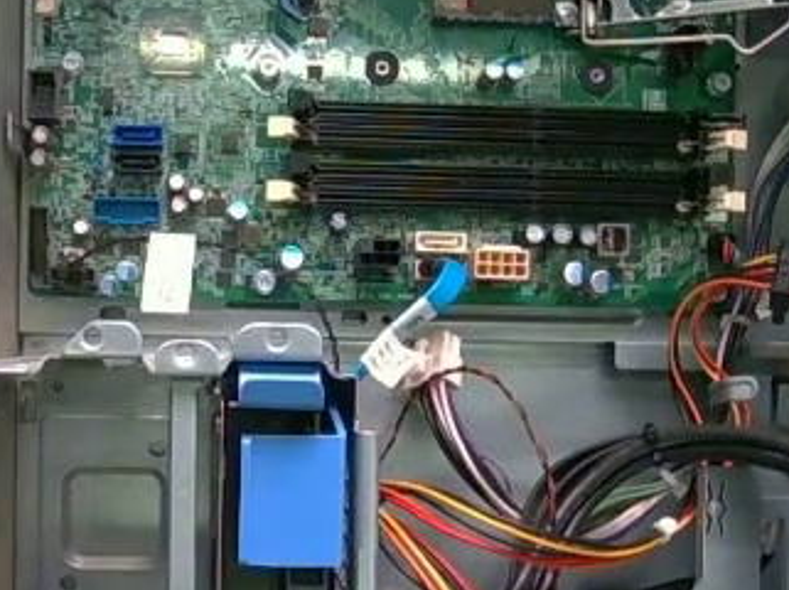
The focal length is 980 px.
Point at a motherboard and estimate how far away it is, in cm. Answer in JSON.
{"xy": [313, 60], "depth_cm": 32.9}
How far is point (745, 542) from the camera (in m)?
0.30
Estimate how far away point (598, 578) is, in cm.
35.1
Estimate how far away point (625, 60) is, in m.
0.33
